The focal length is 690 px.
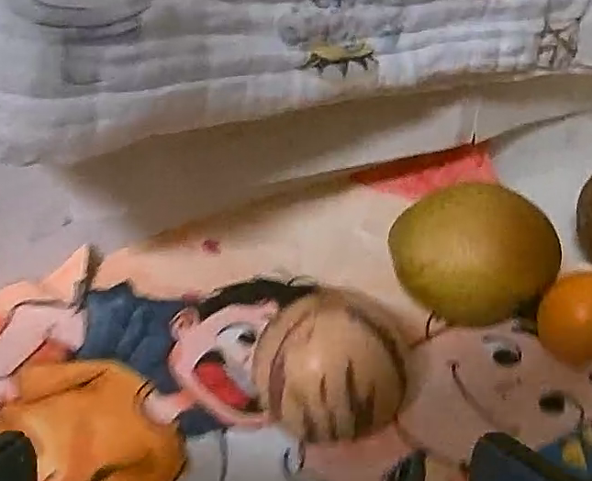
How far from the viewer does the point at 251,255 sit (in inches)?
11.49

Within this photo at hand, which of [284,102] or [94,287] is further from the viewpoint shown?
[94,287]

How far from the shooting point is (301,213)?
0.306 meters

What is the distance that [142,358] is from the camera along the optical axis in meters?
0.248

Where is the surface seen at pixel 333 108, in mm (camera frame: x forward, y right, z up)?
(271, 15, 53)

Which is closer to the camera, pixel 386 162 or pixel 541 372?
pixel 541 372

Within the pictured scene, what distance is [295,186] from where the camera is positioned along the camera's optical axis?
30.4cm

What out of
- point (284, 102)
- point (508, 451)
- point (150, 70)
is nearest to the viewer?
point (508, 451)

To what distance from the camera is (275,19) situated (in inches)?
8.61

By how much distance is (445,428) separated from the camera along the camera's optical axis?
0.221m

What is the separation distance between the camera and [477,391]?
0.771 ft

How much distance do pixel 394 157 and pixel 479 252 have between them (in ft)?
0.264

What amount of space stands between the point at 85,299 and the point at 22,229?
3.9 cm

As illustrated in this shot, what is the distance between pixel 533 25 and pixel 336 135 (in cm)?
10.7

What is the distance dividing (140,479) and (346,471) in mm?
66

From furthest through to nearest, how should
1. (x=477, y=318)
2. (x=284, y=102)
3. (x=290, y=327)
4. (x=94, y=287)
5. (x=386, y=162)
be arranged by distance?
(x=386, y=162) → (x=94, y=287) → (x=477, y=318) → (x=284, y=102) → (x=290, y=327)

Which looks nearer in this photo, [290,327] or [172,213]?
[290,327]

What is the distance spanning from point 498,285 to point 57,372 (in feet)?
0.547

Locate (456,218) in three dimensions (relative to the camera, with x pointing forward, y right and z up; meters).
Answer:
(0.243, 0.059, 0.008)

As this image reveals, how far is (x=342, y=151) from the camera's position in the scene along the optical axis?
0.287 metres

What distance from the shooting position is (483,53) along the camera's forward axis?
27.9cm

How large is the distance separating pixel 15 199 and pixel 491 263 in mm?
184

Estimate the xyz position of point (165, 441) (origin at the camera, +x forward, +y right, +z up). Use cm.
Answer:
(21.6, -4.3, -6.7)
